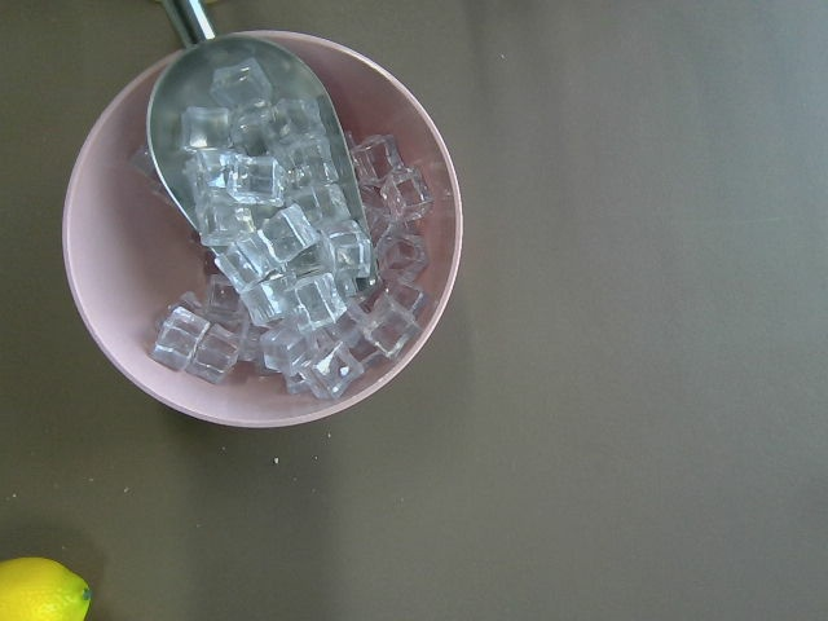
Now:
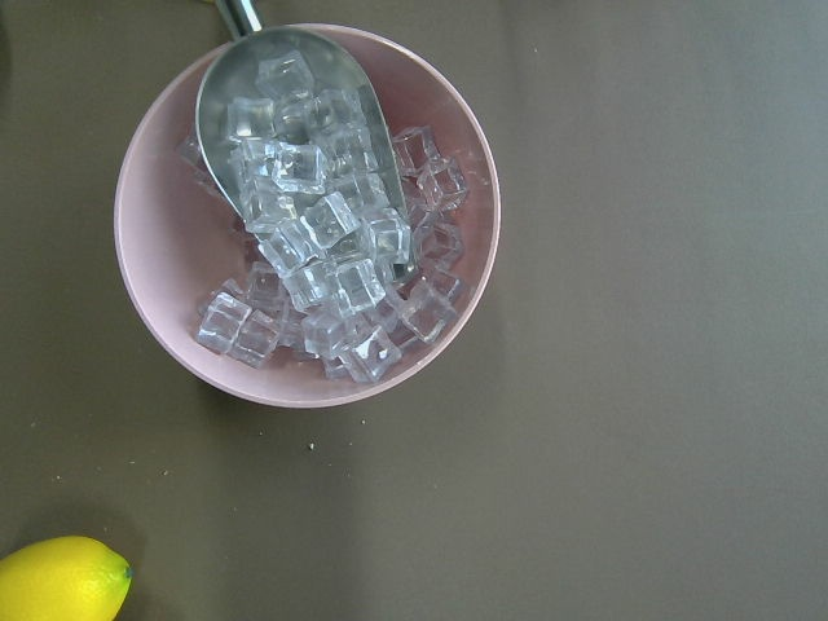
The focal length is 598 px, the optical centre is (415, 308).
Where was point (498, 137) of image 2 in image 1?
[464, 145]
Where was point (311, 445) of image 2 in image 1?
[275, 460]
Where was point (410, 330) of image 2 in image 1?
[372, 345]
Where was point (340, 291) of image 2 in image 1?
[300, 306]
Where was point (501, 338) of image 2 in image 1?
[468, 348]
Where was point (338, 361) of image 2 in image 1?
[299, 377]
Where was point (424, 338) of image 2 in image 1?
[387, 353]
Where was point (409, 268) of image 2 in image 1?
[371, 281]
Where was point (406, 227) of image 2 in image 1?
[367, 240]
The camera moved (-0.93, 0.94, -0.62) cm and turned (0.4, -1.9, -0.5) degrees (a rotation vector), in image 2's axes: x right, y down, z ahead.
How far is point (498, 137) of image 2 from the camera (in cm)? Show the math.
Match in image 1: (464, 145)
Lens distortion: small
Without the rotation = (464, 145) rotated by (-0.4, 1.9, 0.5) degrees = (485, 149)
Parallax in x = 485 - 498 = -13 px
Pixels from centre = 485 - 415 = 70 px
Depth = (focal length · move right - pixels from centre · move ahead) / parallax = (598 · (-0.93) - 70 · (-0.62)) / (-13) = (-556.14 - (-43.4)) / (-13) = -512.74 / (-13) = 39.4 cm
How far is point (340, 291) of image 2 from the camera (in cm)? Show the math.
Match in image 1: (300, 306)
Lens distortion: small
Without the rotation = (300, 306) rotated by (-0.4, 1.9, 0.5) degrees = (320, 309)
Parallax in x = 320 - 340 = -20 px
Pixels from centre = 320 - 415 = -95 px
Depth = (focal length · move right - pixels from centre · move ahead) / parallax = (598 · (-0.93) - (-95) · (-0.62)) / (-20) = (-556.14 - 58.9) / (-20) = -615.04 / (-20) = 30.8 cm
